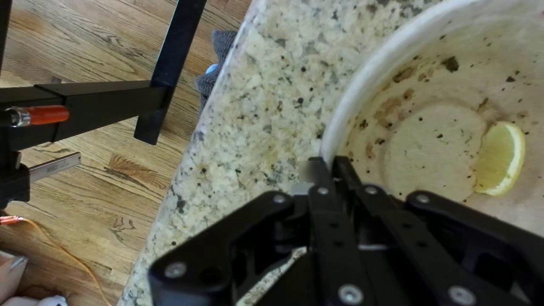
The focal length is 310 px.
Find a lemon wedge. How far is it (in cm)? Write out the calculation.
Position in the image: (501, 158)
Edge pixels: (492, 195), (508, 122)
Size in the image = sqrt((508 - 492)^2 + (195 - 122)^2) = 75 px
Actual size ≈ 5.0 cm
Depth = focal length * actual size / size in the image = 310 * 5.0 / 75 = 20.7 cm
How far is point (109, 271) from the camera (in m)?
1.32
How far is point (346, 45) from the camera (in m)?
0.22
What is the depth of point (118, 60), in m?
1.12
